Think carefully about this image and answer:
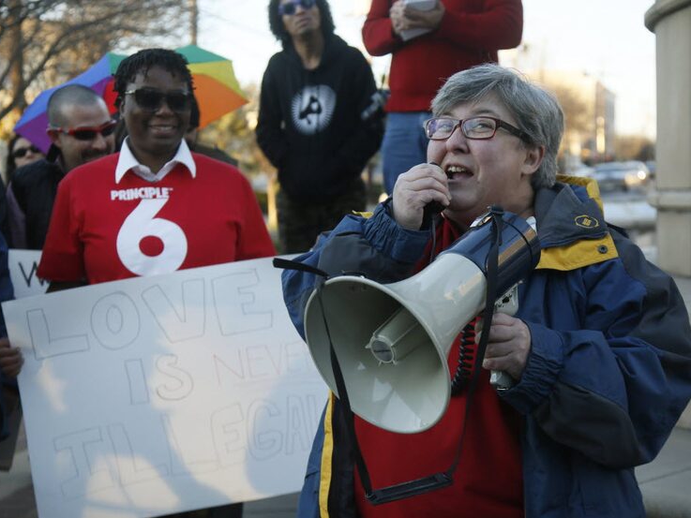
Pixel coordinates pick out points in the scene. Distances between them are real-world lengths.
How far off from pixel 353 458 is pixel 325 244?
498 millimetres

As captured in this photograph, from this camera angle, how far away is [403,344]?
2039 millimetres

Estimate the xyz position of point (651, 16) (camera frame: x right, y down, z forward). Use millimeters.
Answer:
(1504, -1195, 5114)

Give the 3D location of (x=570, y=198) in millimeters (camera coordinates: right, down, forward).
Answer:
(518, -140, 2393)

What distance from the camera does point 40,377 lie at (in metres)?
3.62

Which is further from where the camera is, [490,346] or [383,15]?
[383,15]

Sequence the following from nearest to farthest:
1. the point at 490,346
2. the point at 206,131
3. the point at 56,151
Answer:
the point at 490,346, the point at 56,151, the point at 206,131

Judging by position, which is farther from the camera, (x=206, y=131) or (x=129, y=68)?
(x=206, y=131)

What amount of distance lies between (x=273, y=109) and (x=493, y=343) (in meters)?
3.82

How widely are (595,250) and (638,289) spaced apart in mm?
127

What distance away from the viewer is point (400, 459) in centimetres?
231

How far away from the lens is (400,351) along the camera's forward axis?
2.04 m

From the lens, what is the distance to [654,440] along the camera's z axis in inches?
86.4

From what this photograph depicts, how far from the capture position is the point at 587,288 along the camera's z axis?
227cm

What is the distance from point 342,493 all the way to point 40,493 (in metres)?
1.55

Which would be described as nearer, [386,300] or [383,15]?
[386,300]

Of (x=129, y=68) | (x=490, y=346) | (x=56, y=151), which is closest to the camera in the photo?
(x=490, y=346)

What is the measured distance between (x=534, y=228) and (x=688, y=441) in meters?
1.91

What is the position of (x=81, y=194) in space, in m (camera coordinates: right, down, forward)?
(-0.92, -0.23, 3.62)

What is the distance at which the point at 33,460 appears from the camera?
354cm

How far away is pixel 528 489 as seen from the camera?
2192 mm

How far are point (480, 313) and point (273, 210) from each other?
85.0 ft

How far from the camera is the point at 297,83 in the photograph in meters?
5.57
